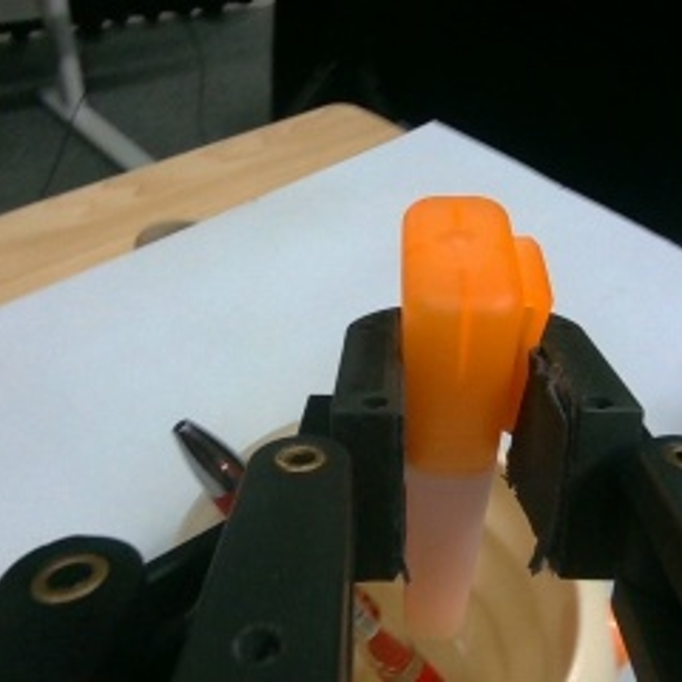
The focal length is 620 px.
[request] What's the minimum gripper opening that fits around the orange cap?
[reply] Roughly 0.020m
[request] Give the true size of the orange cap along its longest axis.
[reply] Roughly 0.046m
